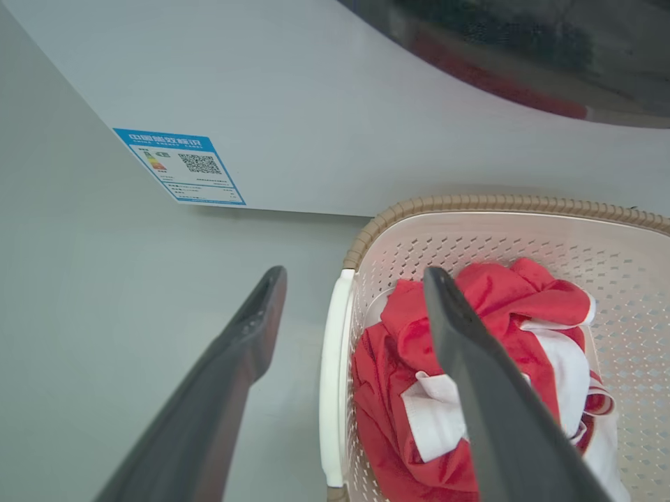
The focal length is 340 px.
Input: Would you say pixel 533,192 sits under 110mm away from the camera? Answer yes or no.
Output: no
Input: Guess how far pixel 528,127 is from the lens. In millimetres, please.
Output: As far as I can tell, pixel 528,127 is 208mm from the camera.
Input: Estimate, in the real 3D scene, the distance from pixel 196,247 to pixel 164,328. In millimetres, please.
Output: The segment joining pixel 196,247 and pixel 164,328 has a length of 96mm.
